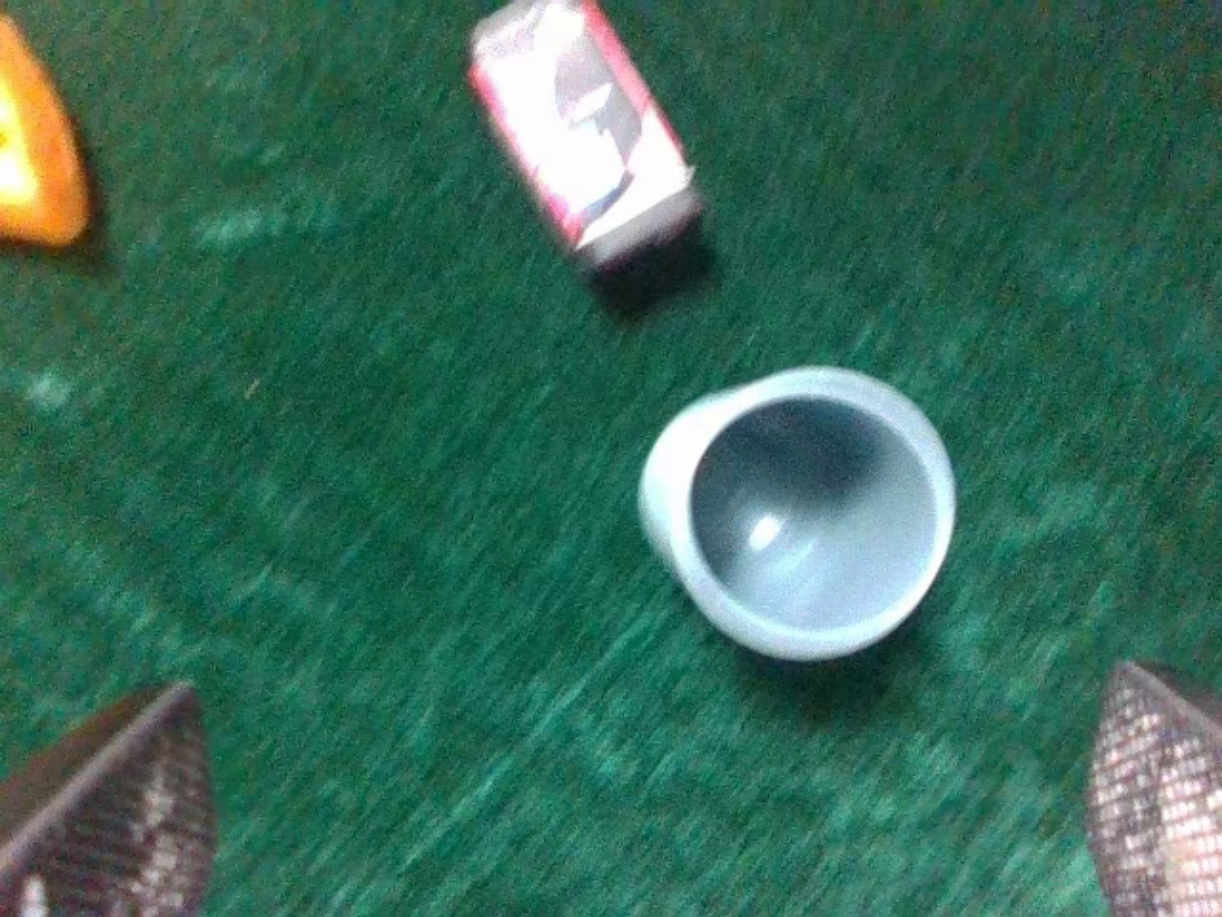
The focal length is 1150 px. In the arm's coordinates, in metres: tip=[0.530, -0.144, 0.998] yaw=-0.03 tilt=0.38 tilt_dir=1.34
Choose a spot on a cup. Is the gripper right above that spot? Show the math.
Cup: pixel (799, 488)
Where the gripper would land: (556, 540)
Error right in the image ≈ 0.079 m
Error up in the image ≈ 0.017 m
Image right, in the arm's axes = (cos(yaw), sin(yaw)) = (cos(-0.03), sin(-0.03)) = (1.000, -0.030)
Image up, in the arm's axes = (-sin(yaw), cos(yaw)) = (0.030, 1.000)
Move = error right · image right + error up · image up = 0.079 · (1.000, -0.030) + 0.017 · (0.030, 1.000) = (0.080, 0.015) m
New position = tip + move = (0.530, -0.144) + (0.080, 0.015) = (0.610, -0.129) m
Distance to move = √(0.080² + 0.015²) = 0.081 m
Lined up (within 0.02 m)? 0.081 ≥ 0.02, so no
